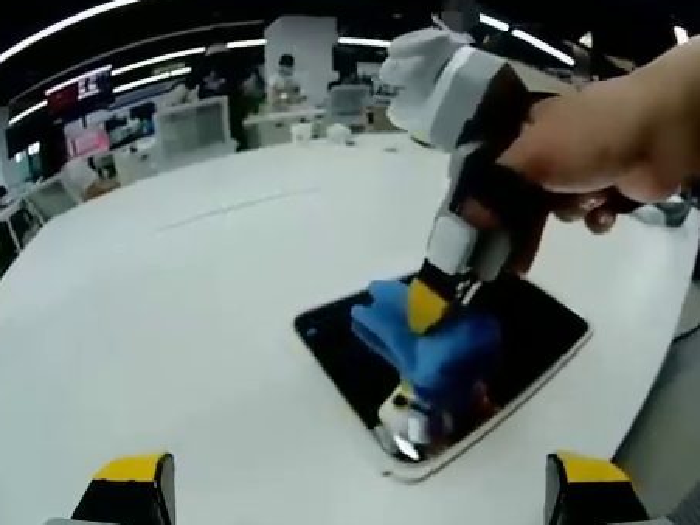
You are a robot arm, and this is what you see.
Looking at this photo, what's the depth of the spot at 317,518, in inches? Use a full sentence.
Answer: Along the camera's viewing axis, the spot at 317,518 is 5.2 in out.
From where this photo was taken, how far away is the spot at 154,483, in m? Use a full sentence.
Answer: The camera sees the spot at 154,483 at a depth of 0.070 m.
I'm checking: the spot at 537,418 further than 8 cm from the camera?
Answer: Yes.
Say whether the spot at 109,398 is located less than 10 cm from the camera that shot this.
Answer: No.
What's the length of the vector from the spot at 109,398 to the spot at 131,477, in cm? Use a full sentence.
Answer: The spot at 109,398 and the spot at 131,477 sit about 18.4 cm from each other.
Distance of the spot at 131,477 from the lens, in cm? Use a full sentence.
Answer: In this image, the depth of the spot at 131,477 is roughly 6.9 cm.
